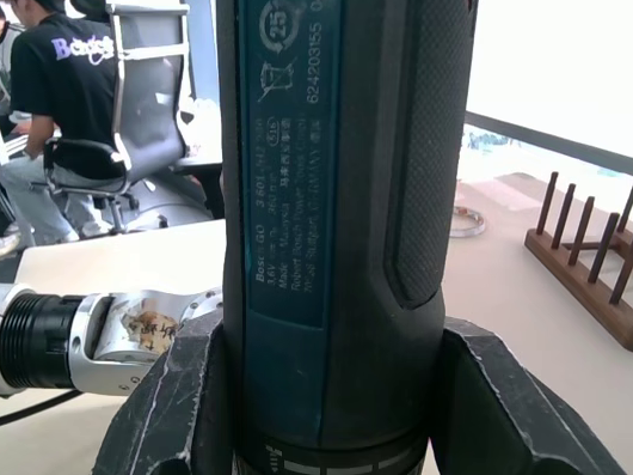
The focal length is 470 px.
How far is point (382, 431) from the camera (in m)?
0.075
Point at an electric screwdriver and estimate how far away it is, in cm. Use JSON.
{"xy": [344, 81], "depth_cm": 5.8}
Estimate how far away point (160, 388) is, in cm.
6.6
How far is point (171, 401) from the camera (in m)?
0.064
